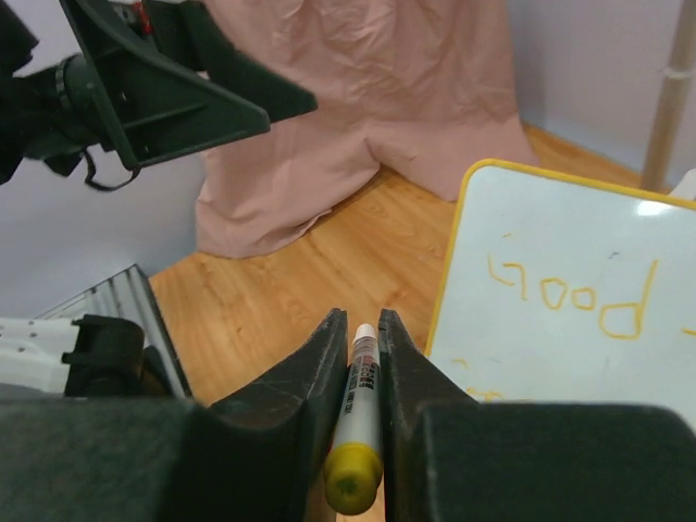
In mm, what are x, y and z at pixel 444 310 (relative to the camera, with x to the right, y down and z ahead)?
(91, 47, 437)

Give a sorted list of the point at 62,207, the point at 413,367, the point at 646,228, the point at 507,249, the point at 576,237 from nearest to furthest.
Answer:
the point at 413,367
the point at 646,228
the point at 576,237
the point at 507,249
the point at 62,207

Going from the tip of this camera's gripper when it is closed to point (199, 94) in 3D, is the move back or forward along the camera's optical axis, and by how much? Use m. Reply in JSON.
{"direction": "forward", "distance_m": 0.115}

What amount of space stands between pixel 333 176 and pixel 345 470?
2.408 ft

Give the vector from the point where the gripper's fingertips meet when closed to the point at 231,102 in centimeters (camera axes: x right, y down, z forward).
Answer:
(-7.0, -10.7, 11.5)

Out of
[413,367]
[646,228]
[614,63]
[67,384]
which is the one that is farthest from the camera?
[614,63]

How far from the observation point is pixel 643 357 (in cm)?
32.7

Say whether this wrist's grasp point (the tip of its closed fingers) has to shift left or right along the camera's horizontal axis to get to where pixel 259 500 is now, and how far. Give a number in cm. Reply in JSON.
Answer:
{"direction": "left", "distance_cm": 1.6}

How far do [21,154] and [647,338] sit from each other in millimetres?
467

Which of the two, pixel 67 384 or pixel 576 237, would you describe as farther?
pixel 67 384

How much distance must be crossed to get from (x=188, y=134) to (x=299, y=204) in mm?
505

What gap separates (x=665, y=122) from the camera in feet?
1.379

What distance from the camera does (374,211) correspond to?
0.770m

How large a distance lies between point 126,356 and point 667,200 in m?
0.520

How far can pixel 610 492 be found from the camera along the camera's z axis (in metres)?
0.029

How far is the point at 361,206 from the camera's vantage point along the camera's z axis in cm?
78.8

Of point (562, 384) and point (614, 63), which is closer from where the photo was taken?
point (562, 384)

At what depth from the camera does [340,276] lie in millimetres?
687

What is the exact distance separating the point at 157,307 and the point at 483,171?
562 millimetres

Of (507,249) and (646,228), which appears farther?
(507,249)

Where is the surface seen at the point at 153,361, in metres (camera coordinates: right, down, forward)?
(-0.262, 0.136, 0.655)

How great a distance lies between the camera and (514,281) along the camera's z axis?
1.266 feet

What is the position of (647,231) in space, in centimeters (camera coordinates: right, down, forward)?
(21.3, -2.1, 31.5)

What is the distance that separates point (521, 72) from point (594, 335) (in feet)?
2.024

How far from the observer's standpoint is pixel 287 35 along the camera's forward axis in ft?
2.179

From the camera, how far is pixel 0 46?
293 mm

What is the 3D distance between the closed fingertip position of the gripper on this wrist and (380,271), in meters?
0.526
